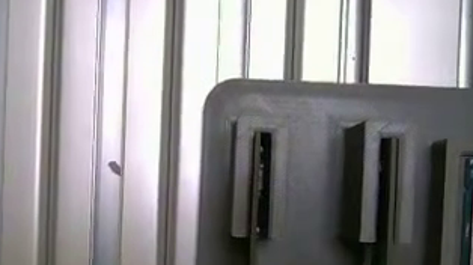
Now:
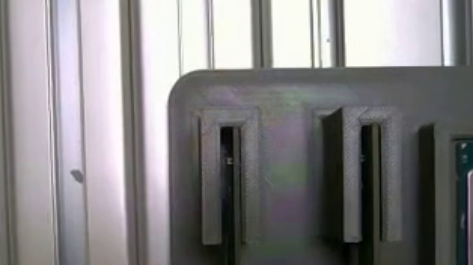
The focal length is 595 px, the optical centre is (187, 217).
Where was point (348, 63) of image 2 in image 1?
[371, 80]
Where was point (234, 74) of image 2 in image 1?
[267, 84]
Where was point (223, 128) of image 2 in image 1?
[259, 134]
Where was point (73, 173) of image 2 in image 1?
[110, 165]
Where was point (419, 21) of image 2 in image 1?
[438, 46]
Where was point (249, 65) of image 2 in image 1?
[280, 76]
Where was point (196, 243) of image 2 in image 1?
[224, 235]
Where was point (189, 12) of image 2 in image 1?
[228, 24]
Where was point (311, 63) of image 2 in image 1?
[336, 78]
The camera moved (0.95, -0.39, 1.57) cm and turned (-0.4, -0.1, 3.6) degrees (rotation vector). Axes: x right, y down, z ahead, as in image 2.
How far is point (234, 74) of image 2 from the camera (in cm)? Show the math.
Match in image 1: (267, 84)
Lens distortion: small
With the camera's turn undone = (267, 84) rotated by (0.4, 0.1, -3.6) degrees = (260, 75)
Parallax in x = 260 - 234 = 26 px
Pixels from centre = 260 - 187 = 73 px
Depth = (focal length * move right - pixels from centre * move ahead) / parallax = (595 * 0.95 - 73 * 1.57) / 26 = (565.25 - 114.61) / 26 = 450.64 / 26 = 17.3 cm
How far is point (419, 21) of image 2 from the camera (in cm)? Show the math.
Match in image 1: (438, 46)
Lens distortion: small
With the camera's turn undone = (438, 46) rotated by (0.4, 0.1, -3.6) degrees = (428, 26)
Parallax in x = 428 - 419 = 9 px, too small to triangulate
Depth by eye ~ 17.9 cm
